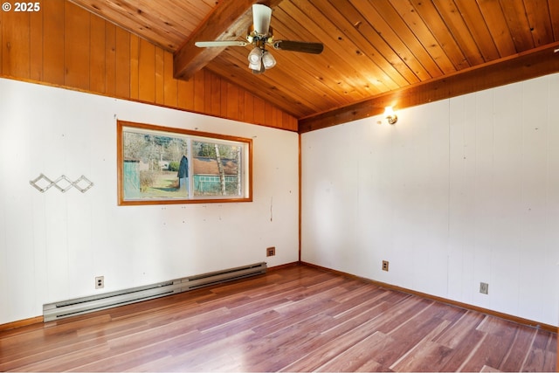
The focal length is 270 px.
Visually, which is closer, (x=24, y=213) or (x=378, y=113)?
(x=24, y=213)

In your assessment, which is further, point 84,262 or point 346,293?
point 346,293

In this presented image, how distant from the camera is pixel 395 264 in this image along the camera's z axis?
344cm

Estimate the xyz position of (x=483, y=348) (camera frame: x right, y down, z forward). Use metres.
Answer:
(1.63, 1.29, 2.17)

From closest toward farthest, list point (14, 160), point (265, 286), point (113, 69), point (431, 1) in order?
point (431, 1) → point (14, 160) → point (113, 69) → point (265, 286)

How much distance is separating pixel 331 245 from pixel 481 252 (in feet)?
6.32

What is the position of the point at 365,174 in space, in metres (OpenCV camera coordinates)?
(1.19, -0.17, 3.77)

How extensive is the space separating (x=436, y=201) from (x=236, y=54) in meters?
2.85

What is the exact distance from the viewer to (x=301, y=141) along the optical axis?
15.4ft

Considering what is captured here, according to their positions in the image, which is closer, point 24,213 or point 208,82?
point 24,213

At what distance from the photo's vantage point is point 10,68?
8.07ft

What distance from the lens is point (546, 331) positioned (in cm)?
240

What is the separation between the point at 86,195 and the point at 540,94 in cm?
448

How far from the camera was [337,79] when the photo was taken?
3.38 metres

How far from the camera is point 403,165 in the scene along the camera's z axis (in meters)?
3.38

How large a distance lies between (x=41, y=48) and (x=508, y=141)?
457 centimetres

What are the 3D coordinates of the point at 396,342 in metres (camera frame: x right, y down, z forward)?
(0.97, 1.29, 2.25)

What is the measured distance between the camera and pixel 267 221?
4.30 meters

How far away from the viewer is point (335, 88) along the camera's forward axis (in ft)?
11.8

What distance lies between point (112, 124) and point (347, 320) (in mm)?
3193

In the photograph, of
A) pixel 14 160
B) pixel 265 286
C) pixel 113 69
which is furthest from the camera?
pixel 265 286

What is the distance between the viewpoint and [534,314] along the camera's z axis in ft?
8.12

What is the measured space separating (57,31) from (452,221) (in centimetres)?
451
